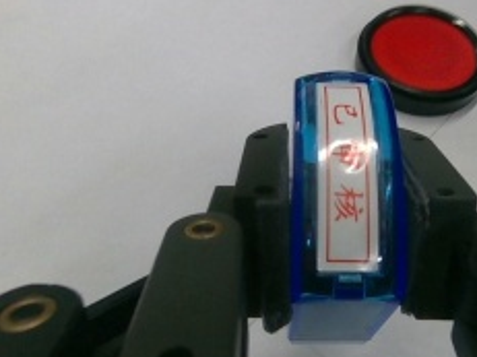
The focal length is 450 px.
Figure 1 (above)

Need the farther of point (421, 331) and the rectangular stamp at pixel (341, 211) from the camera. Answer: point (421, 331)
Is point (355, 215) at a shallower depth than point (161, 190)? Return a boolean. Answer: true
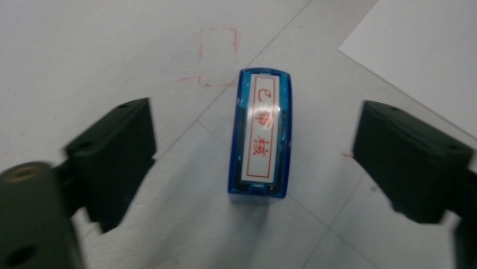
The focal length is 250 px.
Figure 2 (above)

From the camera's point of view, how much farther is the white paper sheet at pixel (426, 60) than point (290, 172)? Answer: approximately 2.1 centimeters
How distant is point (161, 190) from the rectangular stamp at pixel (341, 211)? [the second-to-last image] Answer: approximately 12.7 centimeters
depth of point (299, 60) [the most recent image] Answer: approximately 15.3 centimeters
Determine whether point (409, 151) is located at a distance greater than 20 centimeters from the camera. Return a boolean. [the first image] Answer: false
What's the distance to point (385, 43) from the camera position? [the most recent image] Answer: approximately 15.7 centimeters
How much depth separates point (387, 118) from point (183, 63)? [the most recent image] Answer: approximately 7.2 centimeters
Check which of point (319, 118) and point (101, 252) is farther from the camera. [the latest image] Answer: point (319, 118)
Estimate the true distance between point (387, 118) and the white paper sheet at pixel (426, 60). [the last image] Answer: approximately 10.9 centimeters
